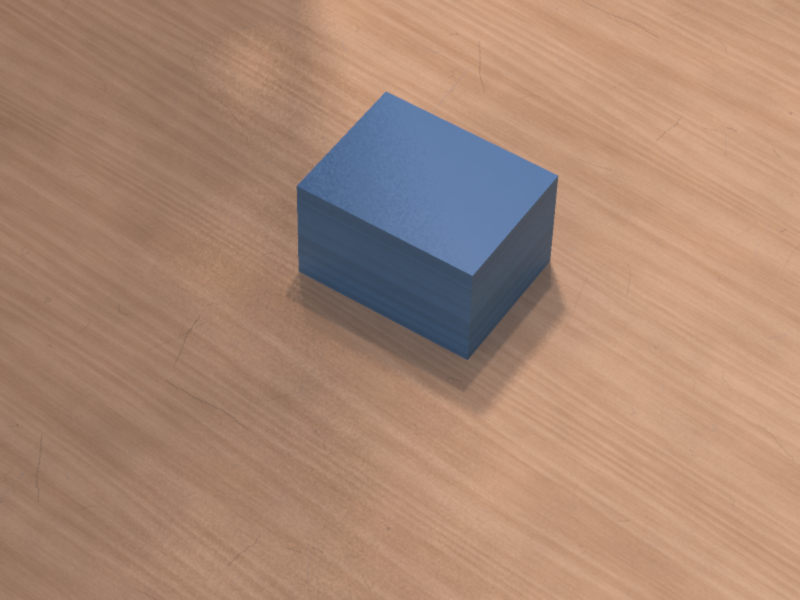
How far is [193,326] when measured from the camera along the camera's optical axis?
0.70m

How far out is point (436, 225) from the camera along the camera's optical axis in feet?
2.22

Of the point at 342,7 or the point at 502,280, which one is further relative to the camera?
the point at 342,7

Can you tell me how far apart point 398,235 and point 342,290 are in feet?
0.13

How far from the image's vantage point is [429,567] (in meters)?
0.65

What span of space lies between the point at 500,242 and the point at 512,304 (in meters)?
0.04

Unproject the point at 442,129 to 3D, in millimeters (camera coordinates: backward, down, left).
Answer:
(-699, -47, -12)

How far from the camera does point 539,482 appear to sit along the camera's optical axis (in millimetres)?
667

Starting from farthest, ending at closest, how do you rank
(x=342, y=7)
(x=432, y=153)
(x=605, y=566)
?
(x=342, y=7)
(x=432, y=153)
(x=605, y=566)

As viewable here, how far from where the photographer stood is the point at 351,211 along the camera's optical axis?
0.68 m

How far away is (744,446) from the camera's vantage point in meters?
0.68

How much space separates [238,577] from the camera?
0.65 m

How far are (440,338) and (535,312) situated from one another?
30mm

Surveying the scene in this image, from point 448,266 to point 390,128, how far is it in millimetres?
51

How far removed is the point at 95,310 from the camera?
0.70m

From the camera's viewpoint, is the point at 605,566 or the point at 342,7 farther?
the point at 342,7

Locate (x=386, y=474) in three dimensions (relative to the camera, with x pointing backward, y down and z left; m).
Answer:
(-0.668, 0.046, 0.004)

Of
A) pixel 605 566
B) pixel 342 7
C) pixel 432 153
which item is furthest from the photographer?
pixel 342 7

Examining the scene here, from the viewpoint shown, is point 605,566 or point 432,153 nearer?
point 605,566

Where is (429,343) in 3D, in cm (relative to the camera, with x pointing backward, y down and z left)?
(-69.7, 1.2, -0.8)

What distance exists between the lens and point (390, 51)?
769 millimetres

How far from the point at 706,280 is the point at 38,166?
196mm

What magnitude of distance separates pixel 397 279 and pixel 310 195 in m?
0.03
